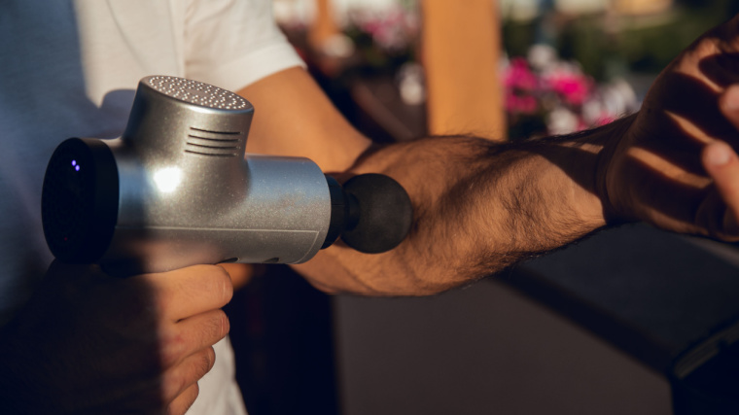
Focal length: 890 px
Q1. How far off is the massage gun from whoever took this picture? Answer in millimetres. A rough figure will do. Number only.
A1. 519

